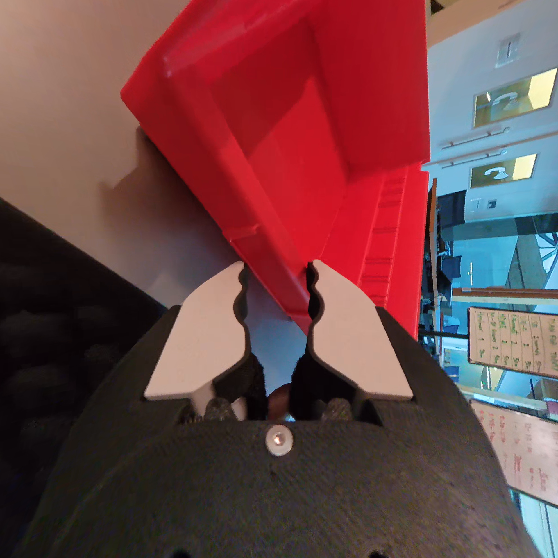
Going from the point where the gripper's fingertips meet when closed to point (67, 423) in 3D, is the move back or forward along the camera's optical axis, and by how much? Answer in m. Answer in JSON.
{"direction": "back", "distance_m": 0.069}

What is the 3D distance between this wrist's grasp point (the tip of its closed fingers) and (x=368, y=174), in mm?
255

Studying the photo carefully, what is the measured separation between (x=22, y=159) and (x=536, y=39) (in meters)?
5.032

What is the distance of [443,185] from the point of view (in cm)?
442.3

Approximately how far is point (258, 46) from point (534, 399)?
7.308 metres

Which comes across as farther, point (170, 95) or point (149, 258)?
point (149, 258)

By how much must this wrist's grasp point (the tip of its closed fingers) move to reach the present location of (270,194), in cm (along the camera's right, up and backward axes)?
(-0.6, 5.8, -3.9)

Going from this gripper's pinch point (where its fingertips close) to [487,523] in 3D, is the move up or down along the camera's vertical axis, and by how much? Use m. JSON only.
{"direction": "down", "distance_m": 0.052}

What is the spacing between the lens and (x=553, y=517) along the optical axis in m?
3.637

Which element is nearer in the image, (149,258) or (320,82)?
(149,258)

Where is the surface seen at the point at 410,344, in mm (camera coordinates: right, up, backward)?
(44, -22, -78)

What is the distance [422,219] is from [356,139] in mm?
139

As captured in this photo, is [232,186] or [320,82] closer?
[232,186]

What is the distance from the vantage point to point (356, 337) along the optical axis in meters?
0.080

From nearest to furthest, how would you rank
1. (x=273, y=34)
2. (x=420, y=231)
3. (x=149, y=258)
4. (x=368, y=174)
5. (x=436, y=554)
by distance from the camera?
(x=436, y=554)
(x=149, y=258)
(x=273, y=34)
(x=420, y=231)
(x=368, y=174)

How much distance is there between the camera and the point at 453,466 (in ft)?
0.162

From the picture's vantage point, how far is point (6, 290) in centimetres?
6.5

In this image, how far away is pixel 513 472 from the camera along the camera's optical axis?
79.1 cm

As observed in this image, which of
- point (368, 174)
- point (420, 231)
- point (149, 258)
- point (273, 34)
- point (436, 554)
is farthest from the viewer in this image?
point (368, 174)

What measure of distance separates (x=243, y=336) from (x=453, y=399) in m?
0.062

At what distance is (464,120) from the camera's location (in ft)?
11.782

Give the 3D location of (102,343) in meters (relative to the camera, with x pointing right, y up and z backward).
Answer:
(-0.063, -0.023, -0.084)

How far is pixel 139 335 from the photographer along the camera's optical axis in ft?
0.311

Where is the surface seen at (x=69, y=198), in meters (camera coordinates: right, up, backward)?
(-0.082, 0.031, -0.091)

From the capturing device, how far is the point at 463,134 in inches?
146.62

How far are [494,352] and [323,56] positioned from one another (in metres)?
1.246

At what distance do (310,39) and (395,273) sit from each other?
0.240 metres
